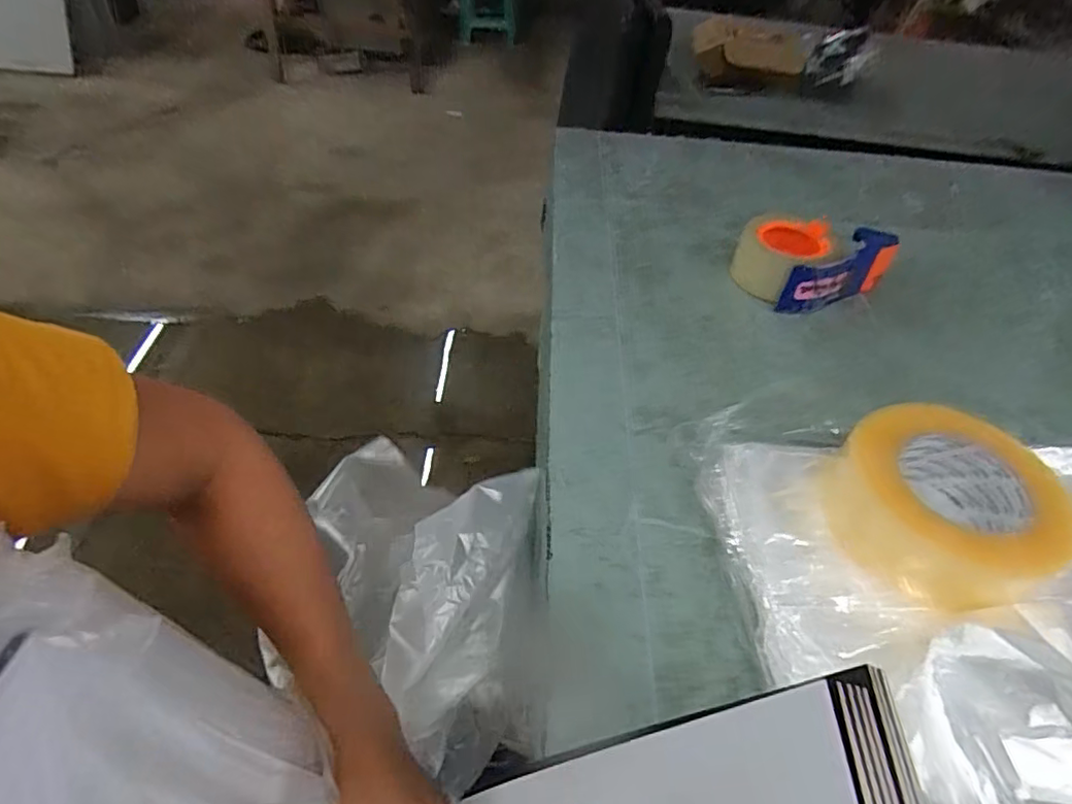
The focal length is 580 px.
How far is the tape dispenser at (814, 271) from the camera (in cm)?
63.6
